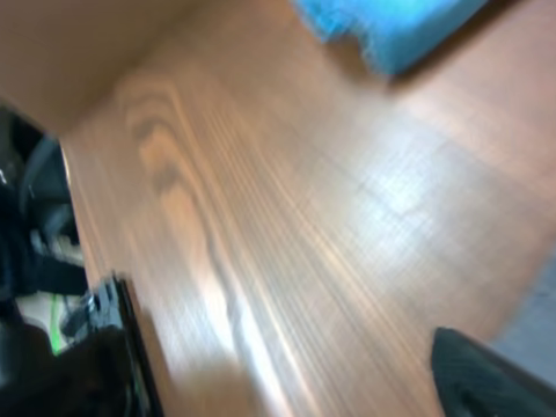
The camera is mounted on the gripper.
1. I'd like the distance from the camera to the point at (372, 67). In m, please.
That's 0.40 meters.
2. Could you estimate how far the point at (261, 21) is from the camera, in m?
About 0.55 meters.
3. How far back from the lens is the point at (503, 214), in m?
Depth: 0.27 meters.
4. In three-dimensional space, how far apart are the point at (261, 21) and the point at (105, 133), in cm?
I'd say 33 centimeters.
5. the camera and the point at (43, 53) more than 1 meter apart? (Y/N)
N
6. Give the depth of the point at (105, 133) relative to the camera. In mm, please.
I'd estimate 651 millimeters.
